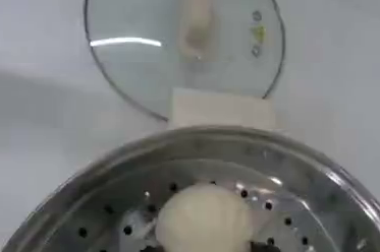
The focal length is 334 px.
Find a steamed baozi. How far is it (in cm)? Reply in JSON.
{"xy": [203, 228], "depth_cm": 20.8}
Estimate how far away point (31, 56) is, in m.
0.42
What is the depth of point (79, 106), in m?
0.42
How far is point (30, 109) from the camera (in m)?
0.40
